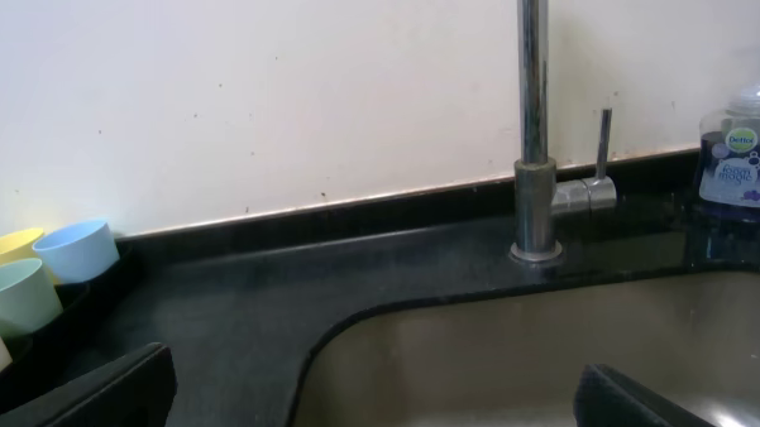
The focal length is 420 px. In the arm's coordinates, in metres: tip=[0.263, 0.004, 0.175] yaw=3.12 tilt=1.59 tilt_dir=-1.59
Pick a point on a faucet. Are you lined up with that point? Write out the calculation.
Faucet: at (546, 200)
Where the gripper would land, going straight down: below the picture
Gap right in the picture ≈ 0.128 m
Gap up in the picture ≈ 0.272 m
Picture right, in the arm's axes = (cos(yaw), sin(yaw)) = (cos(3.12), sin(3.12)) = (-1.000, 0.022)
Picture up, in the arm's axes = (-sin(yaw), cos(yaw)) = (-0.022, -1.000)
Move = gap right * picture right + gap up * picture up = 0.128 * (-1.000, 0.022) + 0.272 * (-0.022, -1.000) = (-0.134, -0.269) m
Target = tip + move = (0.263, 0.004) + (-0.134, -0.269) = (0.129, -0.265) m
Distance to move = sqrt((-0.134)^2 + (-0.269)^2) = 0.301 m
Lined up (within 0.02 m)? 0.301 >= 0.02, so no
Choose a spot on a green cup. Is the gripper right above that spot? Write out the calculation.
Green cup: at (13, 289)
Where the gripper would land, going straight down: below the picture
Gap right in the picture ≈ -0.366 m
Gap up in the picture ≈ 0.231 m
Picture right, in the arm's axes = (cos(yaw), sin(yaw)) = (cos(3.12), sin(3.12)) = (-1.000, 0.022)
Picture up, in the arm's axes = (-sin(yaw), cos(yaw)) = (-0.022, -1.000)
Move = gap right * picture right + gap up * picture up = -0.366 * (-1.000, 0.022) + 0.231 * (-0.022, -1.000) = (0.361, -0.239) m
Target = tip + move = (0.263, 0.004) + (0.361, -0.239) = (0.624, -0.235) m
Distance to move = sqrt(0.361^2 + (-0.239)^2) = 0.433 m
Lined up (within 0.02 m)? 0.433 >= 0.02, so no
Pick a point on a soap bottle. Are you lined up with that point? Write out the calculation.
Soap bottle: at (737, 181)
Where the gripper would land, going straight down: below the picture
Gap right in the picture ≈ 0.309 m
Gap up in the picture ≈ 0.294 m
Picture right, in the arm's axes = (cos(yaw), sin(yaw)) = (cos(3.12), sin(3.12)) = (-1.000, 0.022)
Picture up, in the arm's axes = (-sin(yaw), cos(yaw)) = (-0.022, -1.000)
Move = gap right * picture right + gap up * picture up = 0.309 * (-1.000, 0.022) + 0.294 * (-0.022, -1.000) = (-0.315, -0.287) m
Target = tip + move = (0.263, 0.004) + (-0.315, -0.287) = (-0.052, -0.283) m
Distance to move = sqrt((-0.315)^2 + (-0.287)^2) = 0.426 m
Lined up (within 0.02 m)? 0.426 >= 0.02, so no
